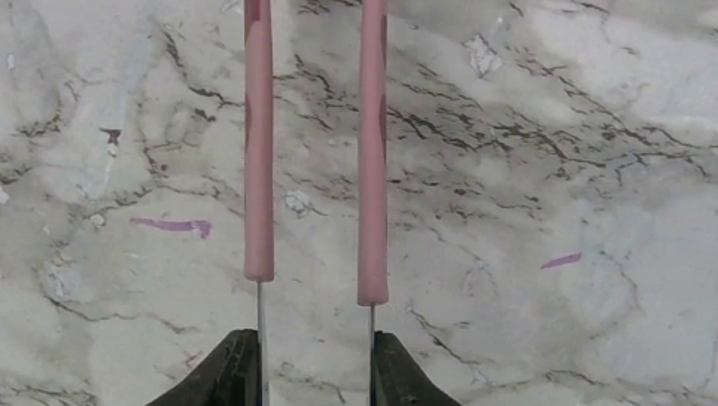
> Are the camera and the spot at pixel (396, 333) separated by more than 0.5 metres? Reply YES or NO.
NO.
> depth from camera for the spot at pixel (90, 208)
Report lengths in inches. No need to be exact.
8 inches.
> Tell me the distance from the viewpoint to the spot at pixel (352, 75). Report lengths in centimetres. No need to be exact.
19 centimetres.
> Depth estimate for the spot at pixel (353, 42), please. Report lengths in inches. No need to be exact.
8 inches.
